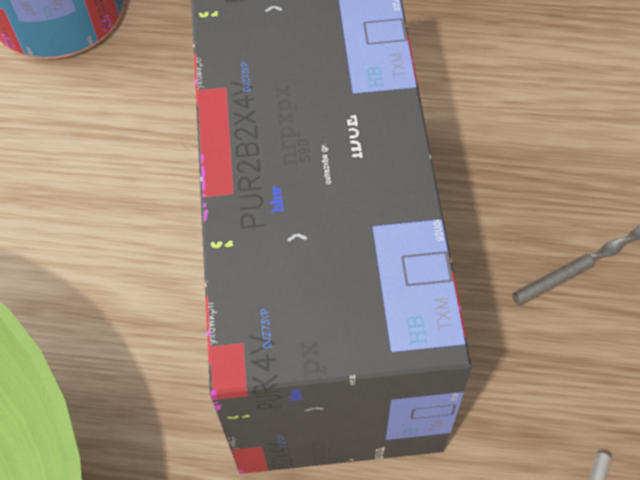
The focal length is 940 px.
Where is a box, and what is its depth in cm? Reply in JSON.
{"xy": [322, 236], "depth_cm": 23.8}
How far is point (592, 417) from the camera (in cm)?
28.9
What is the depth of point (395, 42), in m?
0.268
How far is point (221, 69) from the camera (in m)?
0.265
